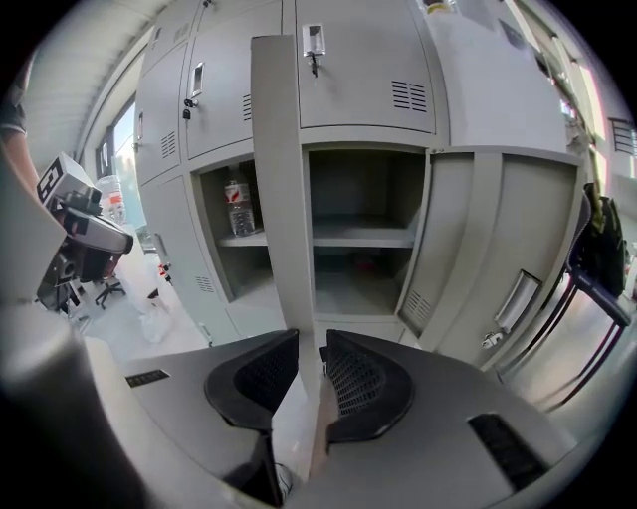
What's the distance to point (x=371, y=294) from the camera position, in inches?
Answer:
Close to 19.4 inches.
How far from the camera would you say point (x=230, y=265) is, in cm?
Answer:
47.9 centimeters.
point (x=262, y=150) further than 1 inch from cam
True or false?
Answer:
true
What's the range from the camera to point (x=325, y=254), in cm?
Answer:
Its depth is about 77.8 centimeters.
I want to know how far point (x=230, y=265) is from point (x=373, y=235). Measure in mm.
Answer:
roughly 474 millimeters
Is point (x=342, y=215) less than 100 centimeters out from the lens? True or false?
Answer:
true
